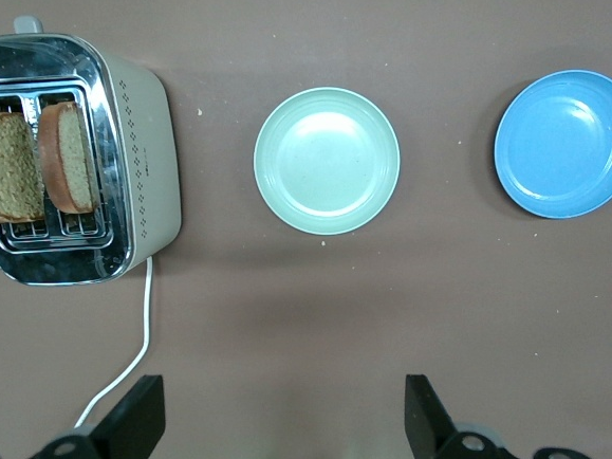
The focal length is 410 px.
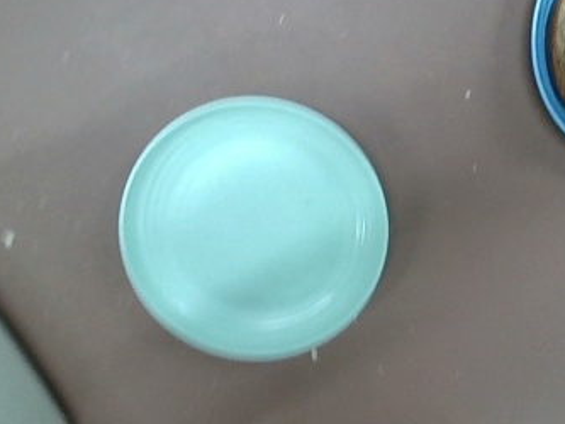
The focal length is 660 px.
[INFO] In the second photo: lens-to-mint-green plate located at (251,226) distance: 51.0 cm
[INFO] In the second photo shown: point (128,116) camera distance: 49.9 cm
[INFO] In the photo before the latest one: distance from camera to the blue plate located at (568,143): 55.8 cm
